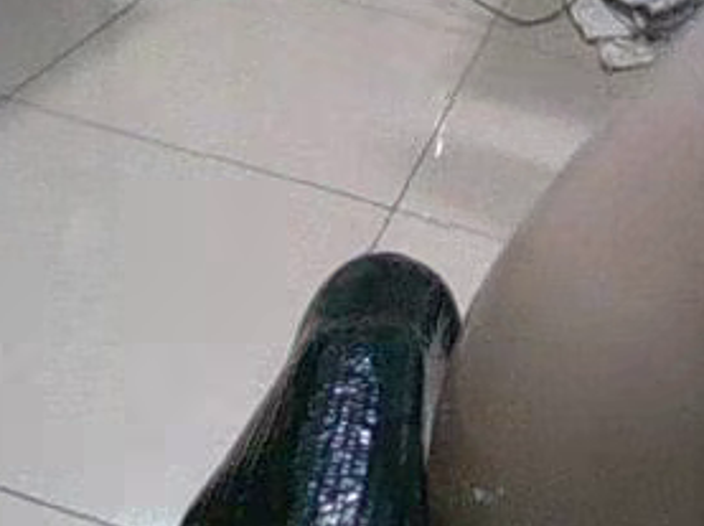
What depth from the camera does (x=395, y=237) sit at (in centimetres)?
111.0

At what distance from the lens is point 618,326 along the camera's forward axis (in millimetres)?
55

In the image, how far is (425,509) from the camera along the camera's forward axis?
6.2 centimetres

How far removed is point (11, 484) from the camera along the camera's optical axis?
849 mm

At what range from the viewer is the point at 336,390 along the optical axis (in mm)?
69

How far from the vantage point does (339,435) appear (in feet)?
0.21

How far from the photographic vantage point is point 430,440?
2.63 inches

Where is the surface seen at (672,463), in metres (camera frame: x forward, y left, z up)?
(0.056, -0.018, -0.011)

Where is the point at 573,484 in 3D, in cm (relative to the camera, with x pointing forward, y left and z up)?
(5.8, -1.2, -1.2)

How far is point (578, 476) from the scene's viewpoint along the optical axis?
0.06 metres

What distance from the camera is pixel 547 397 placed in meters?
0.06

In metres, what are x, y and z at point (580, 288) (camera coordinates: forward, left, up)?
(0.058, -0.013, -0.001)
